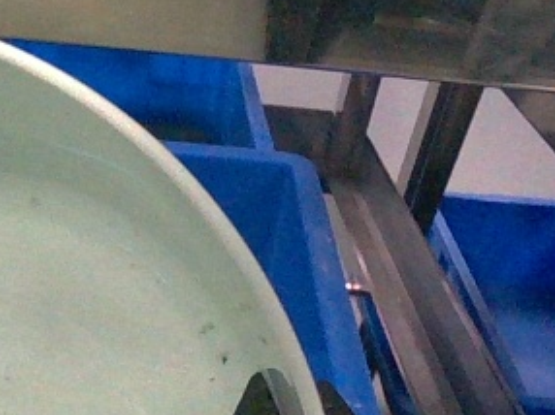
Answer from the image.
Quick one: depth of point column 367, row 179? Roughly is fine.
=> The camera is 95 cm from point column 367, row 179.
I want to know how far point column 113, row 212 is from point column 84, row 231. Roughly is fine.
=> About 1 cm, straight-line.
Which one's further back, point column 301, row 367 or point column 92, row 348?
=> Point column 92, row 348 is the more distant one.
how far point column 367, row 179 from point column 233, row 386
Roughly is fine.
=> About 86 cm.
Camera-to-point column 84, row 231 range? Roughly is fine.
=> Its depth is about 11 cm.
